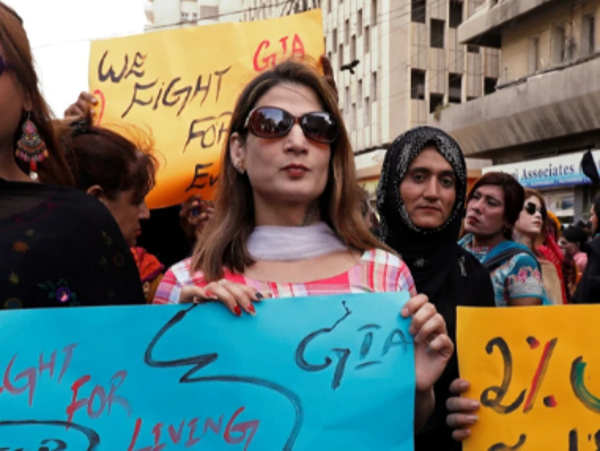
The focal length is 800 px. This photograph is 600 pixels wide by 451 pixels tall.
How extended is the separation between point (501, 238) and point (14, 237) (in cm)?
331

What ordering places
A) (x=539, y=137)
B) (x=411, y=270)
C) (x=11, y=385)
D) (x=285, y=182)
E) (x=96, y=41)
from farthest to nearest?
1. (x=539, y=137)
2. (x=96, y=41)
3. (x=411, y=270)
4. (x=285, y=182)
5. (x=11, y=385)

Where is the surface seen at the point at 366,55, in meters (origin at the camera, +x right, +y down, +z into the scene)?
(3.36, -8.61, 41.07)

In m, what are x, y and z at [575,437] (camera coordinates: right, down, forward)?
(0.59, 0.45, 1.70)

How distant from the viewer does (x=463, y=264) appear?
296 cm

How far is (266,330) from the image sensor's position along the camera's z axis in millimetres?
1681

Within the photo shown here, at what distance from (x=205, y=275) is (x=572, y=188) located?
23.3m

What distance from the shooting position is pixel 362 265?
1966mm

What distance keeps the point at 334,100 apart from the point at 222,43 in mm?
2016

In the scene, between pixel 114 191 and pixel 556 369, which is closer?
pixel 556 369

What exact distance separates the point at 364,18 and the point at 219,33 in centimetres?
3841

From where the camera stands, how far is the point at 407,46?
3841cm

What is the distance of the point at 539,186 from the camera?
990 inches

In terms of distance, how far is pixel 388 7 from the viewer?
127 ft

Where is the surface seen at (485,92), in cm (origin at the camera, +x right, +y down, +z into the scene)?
(910, -651, 3956)

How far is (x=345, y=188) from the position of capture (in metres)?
2.09

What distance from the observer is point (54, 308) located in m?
1.57

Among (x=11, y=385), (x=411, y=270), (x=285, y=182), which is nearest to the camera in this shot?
(x=11, y=385)

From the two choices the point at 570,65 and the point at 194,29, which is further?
the point at 570,65

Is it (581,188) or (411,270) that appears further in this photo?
(581,188)

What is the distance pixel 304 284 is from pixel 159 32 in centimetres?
238

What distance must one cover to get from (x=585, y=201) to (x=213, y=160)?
21.3 meters

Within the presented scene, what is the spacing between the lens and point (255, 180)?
6.58 ft
